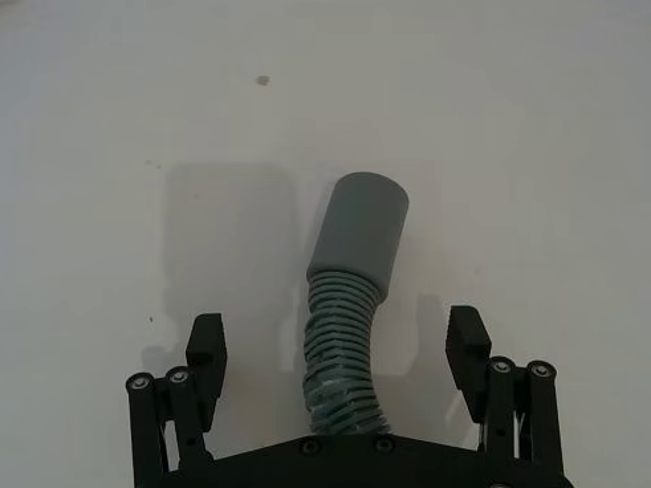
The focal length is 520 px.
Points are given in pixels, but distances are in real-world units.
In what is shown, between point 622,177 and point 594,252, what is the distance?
1.55 inches

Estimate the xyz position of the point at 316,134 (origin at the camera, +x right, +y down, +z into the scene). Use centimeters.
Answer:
(-0.4, -4.3, 20.8)

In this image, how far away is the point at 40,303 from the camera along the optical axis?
169 millimetres

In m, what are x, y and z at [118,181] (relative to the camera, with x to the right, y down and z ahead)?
(-0.076, -0.023, 0.191)

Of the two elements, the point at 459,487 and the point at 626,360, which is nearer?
the point at 459,487

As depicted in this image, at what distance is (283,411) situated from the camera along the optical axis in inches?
6.37

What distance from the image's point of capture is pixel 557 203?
0.672 feet

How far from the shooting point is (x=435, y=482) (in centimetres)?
10.3

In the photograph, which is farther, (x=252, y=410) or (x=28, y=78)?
(x=28, y=78)

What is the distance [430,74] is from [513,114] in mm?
39

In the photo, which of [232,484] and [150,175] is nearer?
[232,484]

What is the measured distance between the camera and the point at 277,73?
8.63 inches

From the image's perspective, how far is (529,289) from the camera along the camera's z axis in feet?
0.616

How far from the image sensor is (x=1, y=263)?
174mm

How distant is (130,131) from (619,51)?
8.66 inches

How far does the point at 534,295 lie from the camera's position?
187 mm

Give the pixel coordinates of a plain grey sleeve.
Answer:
(362,235)

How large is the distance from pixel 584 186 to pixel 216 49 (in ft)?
0.526
